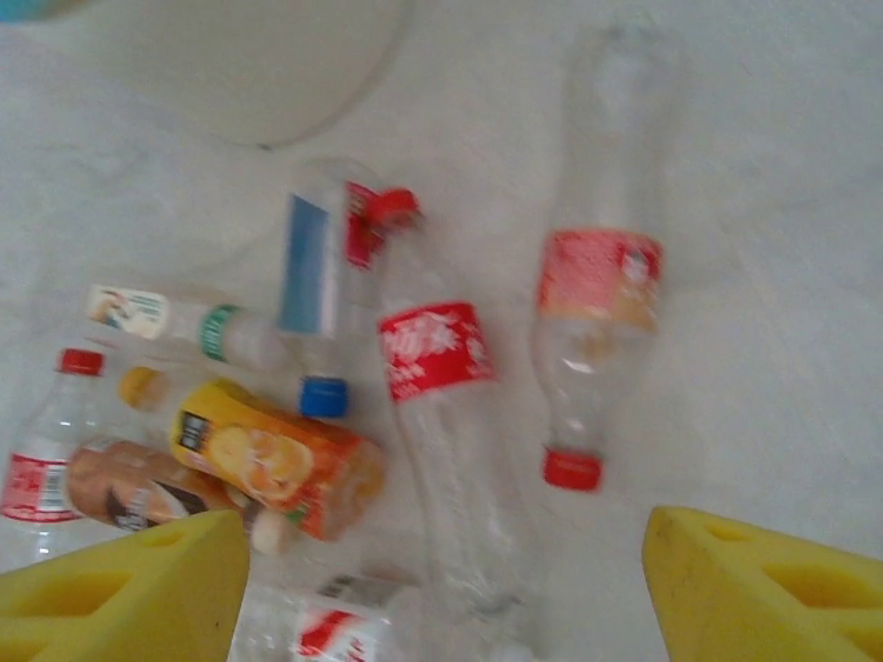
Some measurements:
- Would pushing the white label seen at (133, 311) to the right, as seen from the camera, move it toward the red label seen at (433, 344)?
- yes
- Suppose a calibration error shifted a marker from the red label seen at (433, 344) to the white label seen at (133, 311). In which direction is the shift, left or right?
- left
